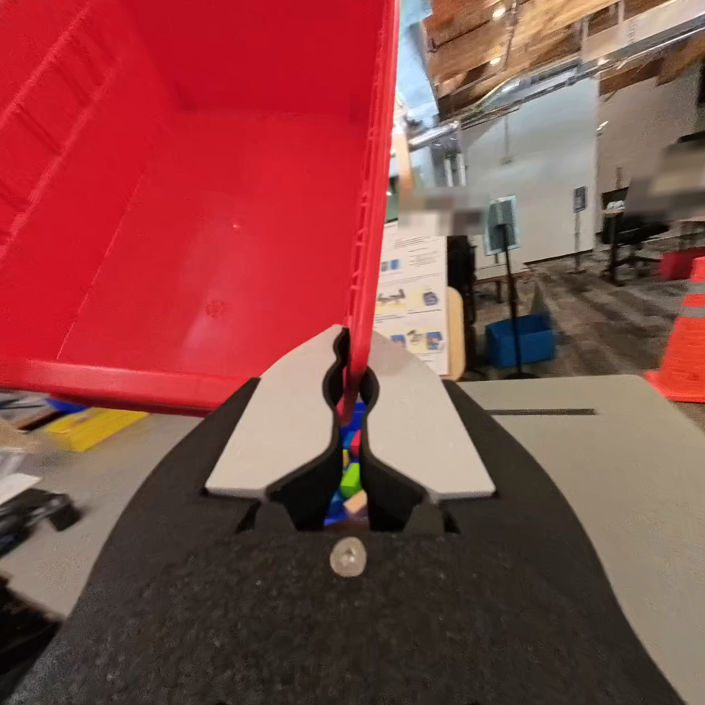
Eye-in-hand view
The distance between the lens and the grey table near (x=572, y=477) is 499 mm.
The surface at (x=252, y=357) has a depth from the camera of 204 mm.
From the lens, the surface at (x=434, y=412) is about 83 mm away.
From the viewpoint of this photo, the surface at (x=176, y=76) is 253 mm away.
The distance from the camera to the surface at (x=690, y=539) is 376 mm.
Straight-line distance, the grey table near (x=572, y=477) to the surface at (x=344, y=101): 621 mm.
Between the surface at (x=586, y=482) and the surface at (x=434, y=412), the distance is 574 mm.
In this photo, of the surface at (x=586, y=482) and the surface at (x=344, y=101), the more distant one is the surface at (x=586, y=482).
